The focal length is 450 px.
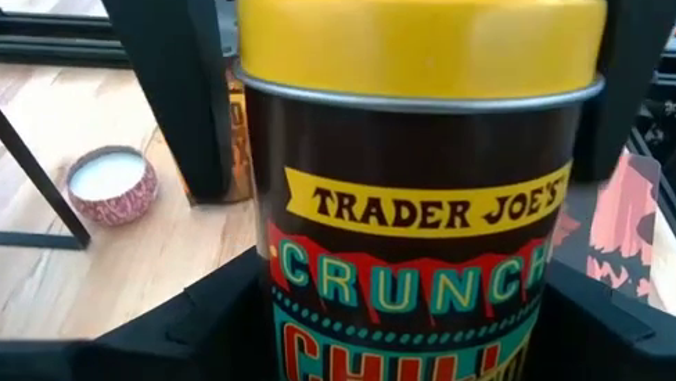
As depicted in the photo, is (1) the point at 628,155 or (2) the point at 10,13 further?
(2) the point at 10,13

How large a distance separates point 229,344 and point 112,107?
446mm

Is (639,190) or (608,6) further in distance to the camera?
(639,190)

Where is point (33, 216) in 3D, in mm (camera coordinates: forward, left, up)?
(359, 242, -21)

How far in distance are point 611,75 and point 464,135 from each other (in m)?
0.03

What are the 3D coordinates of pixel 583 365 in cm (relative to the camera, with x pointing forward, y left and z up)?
(6.7, -3.7, -2.6)

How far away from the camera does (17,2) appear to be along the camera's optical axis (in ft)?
1.90

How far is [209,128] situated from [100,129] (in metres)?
0.42

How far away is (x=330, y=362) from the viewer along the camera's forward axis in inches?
2.51

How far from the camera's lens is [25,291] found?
1.038 feet

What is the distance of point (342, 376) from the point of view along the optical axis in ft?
0.21

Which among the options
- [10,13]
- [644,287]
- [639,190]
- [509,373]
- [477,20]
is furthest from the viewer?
[10,13]

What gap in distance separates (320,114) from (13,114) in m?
0.51

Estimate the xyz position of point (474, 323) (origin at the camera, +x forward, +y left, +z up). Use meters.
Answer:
(0.058, -0.018, -0.017)

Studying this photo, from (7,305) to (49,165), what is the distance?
135 mm

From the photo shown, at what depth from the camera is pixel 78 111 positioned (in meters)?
0.44

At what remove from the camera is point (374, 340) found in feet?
0.20

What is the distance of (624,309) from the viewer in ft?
0.22

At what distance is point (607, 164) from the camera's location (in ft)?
0.21

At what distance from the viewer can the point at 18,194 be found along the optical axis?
0.37 metres

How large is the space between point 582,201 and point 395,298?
0.38 meters

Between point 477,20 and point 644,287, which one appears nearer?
point 477,20

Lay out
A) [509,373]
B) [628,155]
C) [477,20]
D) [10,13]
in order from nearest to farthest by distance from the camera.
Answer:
1. [477,20]
2. [509,373]
3. [628,155]
4. [10,13]
